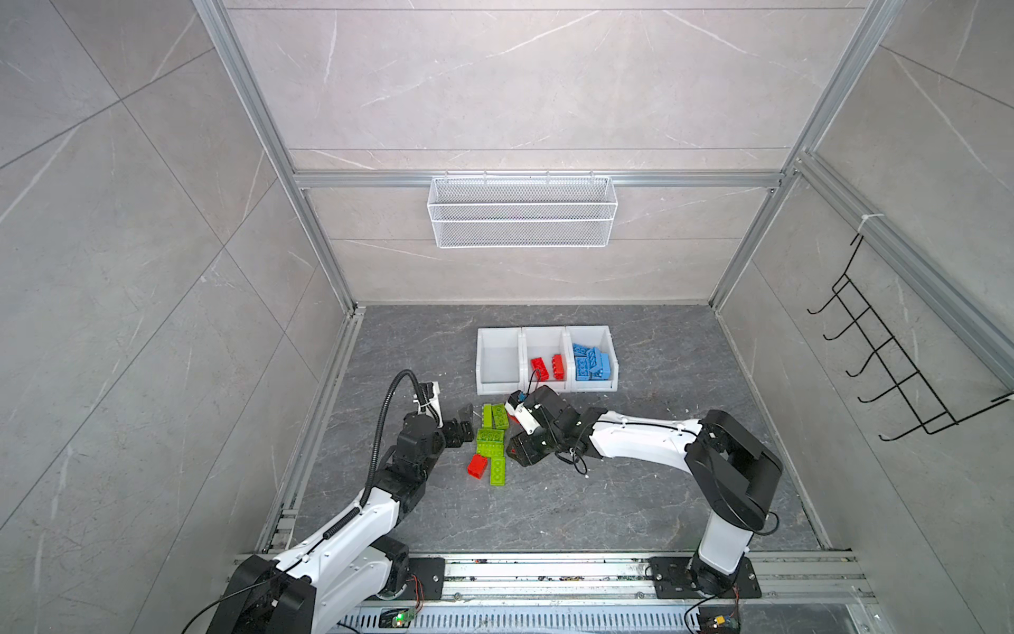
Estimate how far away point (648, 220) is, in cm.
104.7
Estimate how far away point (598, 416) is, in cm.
66.1
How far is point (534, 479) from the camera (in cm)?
88.1
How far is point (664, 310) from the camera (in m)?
1.223
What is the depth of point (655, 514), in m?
0.834
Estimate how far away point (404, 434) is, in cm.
63.5
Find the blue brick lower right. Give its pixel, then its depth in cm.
(589, 363), 102.2 cm
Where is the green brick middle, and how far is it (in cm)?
(482, 435), 92.7 cm
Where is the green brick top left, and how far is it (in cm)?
(487, 409), 95.6 cm
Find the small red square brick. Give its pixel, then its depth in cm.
(477, 463), 88.9 cm
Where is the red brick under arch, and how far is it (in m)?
(558, 361), 1.054 m
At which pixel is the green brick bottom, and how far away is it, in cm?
(497, 466), 89.2 cm
